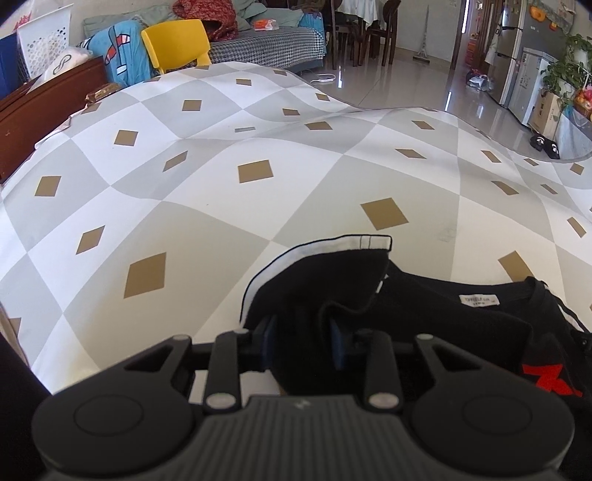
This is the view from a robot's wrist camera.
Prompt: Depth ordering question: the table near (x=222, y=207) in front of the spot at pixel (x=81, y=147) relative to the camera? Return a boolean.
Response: True

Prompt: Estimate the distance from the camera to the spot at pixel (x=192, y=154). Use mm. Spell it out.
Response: Three hundred ninety-nine millimetres.

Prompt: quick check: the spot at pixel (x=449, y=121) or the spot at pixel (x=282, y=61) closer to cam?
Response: The spot at pixel (x=449, y=121).

